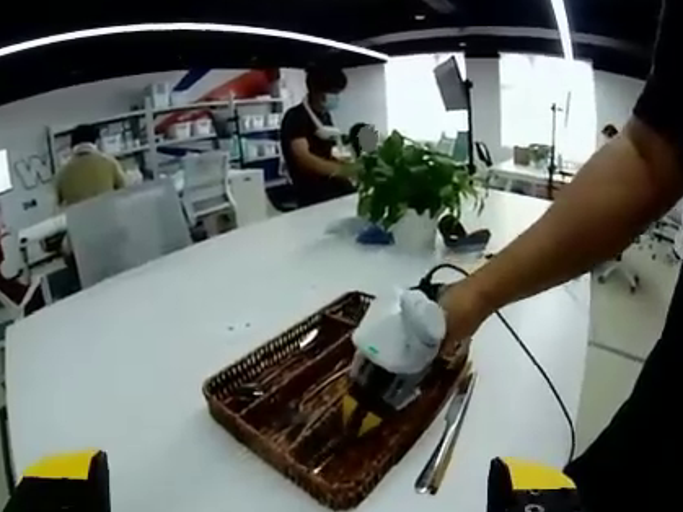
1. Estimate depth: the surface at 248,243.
The distance from the camera to the surface at 248,243 is 112.2 cm.
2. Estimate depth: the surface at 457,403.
The distance from the camera to the surface at 457,403 is 43.5 cm.
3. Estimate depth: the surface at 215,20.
The distance from the camera to the surface at 215,20 is 337.3 cm.
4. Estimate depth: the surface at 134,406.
The distance from the camera to the surface at 134,406 is 42.0 cm.
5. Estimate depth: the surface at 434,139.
The distance from the camera to the surface at 434,139 is 536.4 cm.
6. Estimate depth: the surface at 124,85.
The distance from the camera to the surface at 124,85 is 405.5 cm.
